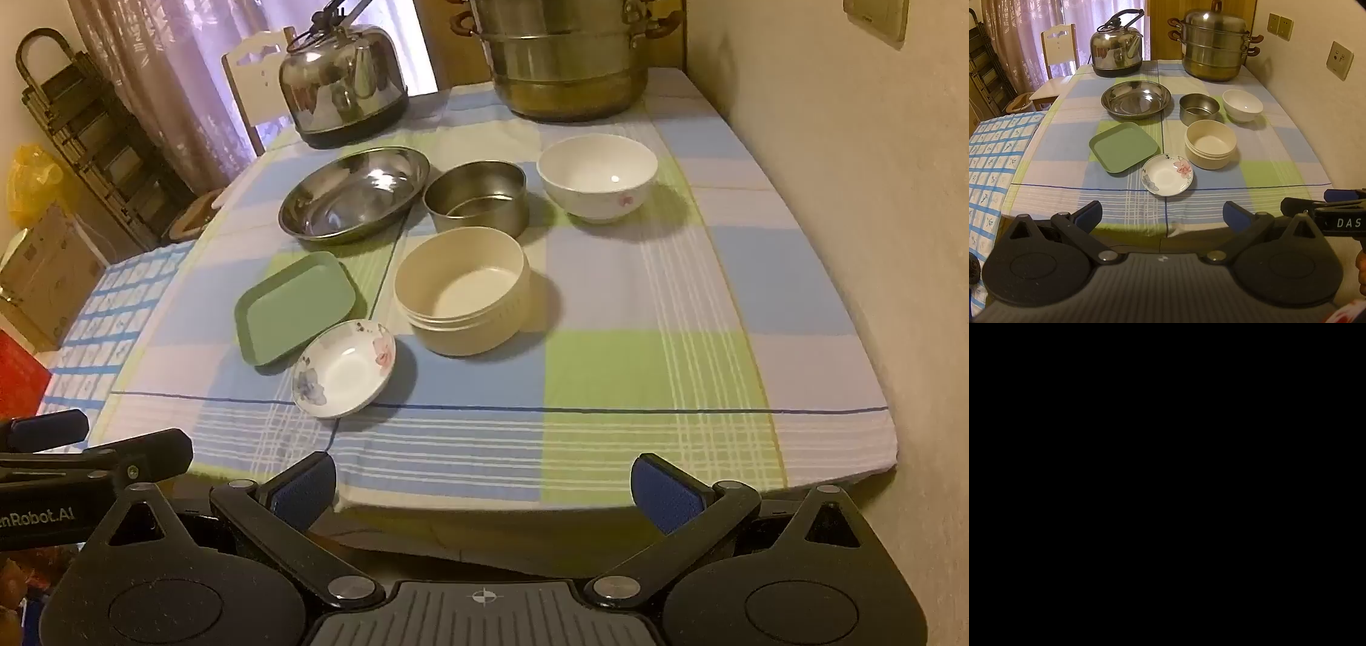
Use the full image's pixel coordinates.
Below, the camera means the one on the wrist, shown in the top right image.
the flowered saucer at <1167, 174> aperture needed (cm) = 10.2
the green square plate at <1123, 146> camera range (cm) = 43.4
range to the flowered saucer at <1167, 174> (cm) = 37.9
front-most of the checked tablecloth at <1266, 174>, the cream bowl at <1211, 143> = checked tablecloth
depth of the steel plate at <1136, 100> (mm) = 560
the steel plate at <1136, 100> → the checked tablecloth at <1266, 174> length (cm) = 42.8
